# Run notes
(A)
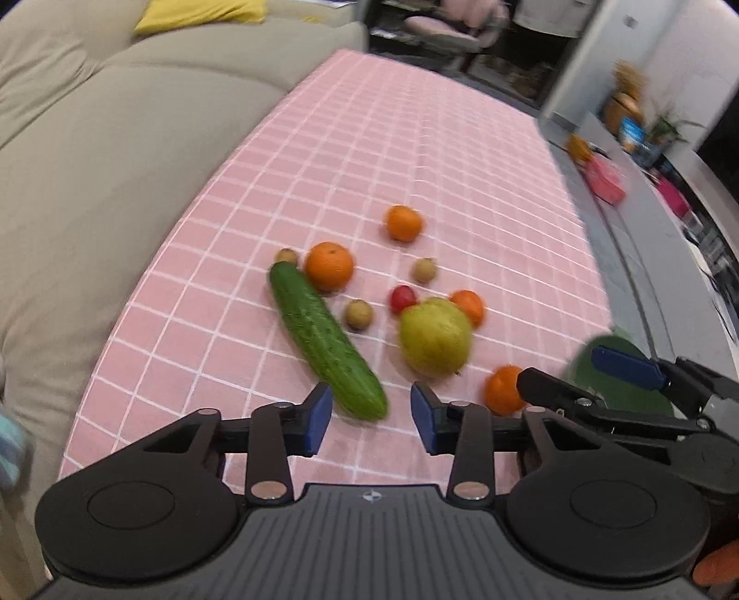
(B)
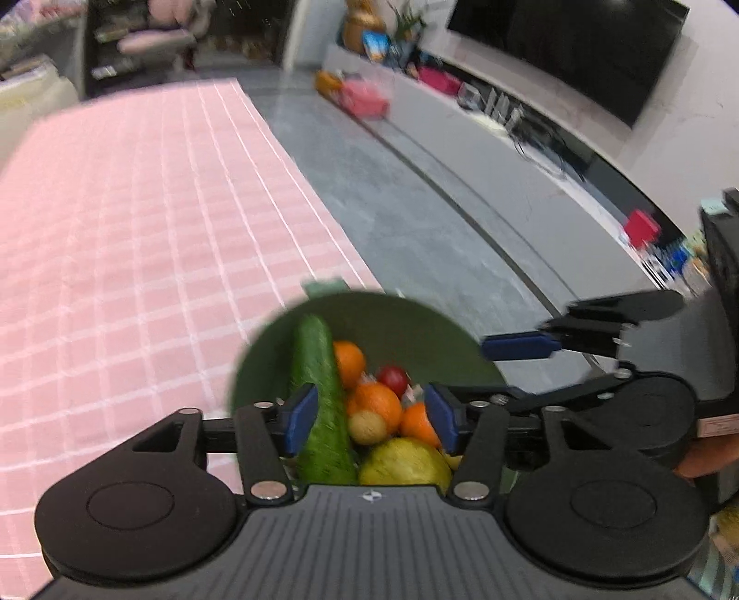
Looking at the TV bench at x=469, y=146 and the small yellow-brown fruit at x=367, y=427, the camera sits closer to the small yellow-brown fruit.
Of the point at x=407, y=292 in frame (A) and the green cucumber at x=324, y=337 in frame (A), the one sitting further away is the point at x=407, y=292 in frame (A).
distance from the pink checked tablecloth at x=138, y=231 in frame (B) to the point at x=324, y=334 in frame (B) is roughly twelve inches
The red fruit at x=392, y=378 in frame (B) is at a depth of eleven inches.
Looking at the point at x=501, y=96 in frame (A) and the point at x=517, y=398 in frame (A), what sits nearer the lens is the point at x=517, y=398 in frame (A).
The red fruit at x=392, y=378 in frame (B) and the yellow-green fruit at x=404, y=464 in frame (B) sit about four inches from each other.
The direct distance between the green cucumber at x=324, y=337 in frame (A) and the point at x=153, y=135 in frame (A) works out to seventeen inches.
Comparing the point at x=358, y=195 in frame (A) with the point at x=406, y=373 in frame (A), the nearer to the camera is the point at x=406, y=373 in frame (A).
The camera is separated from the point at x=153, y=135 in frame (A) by fifteen inches.
